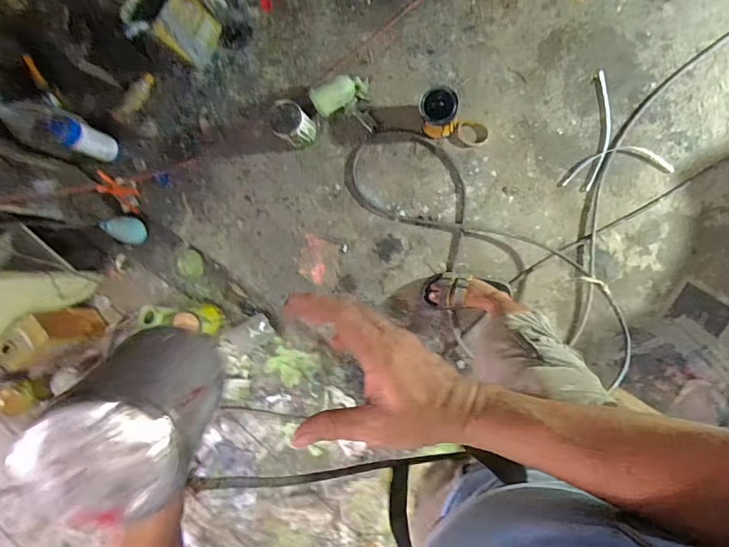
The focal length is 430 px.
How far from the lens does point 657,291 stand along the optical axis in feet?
3.814

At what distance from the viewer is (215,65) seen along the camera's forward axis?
1.420 m

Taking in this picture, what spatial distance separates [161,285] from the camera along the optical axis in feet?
4.963

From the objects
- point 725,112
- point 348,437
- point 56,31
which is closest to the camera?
point 348,437

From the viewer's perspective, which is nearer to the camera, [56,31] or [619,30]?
[619,30]

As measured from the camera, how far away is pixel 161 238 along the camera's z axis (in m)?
1.517

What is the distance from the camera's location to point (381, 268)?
1.312 metres

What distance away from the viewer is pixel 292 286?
4.514 ft

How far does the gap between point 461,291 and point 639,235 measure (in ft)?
1.753

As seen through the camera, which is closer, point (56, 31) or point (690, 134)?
point (690, 134)

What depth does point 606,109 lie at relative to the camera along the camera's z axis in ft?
3.910

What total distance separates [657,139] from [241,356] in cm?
141.5

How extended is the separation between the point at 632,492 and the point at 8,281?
4.787 feet

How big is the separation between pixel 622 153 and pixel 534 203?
283 mm

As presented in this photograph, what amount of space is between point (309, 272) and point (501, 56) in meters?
0.876

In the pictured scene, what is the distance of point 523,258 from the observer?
1248 mm

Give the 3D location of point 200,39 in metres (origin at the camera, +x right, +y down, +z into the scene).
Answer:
(-0.499, -0.721, 1.359)

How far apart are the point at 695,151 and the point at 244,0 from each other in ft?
4.695

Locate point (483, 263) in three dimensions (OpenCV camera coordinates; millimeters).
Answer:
(362, -31, 1266)

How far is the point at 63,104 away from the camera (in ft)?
5.013

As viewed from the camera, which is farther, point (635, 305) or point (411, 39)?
point (411, 39)

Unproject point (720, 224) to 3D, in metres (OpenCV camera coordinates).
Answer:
(0.987, -0.136, 1.118)

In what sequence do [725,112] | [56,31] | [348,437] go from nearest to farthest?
1. [348,437]
2. [725,112]
3. [56,31]
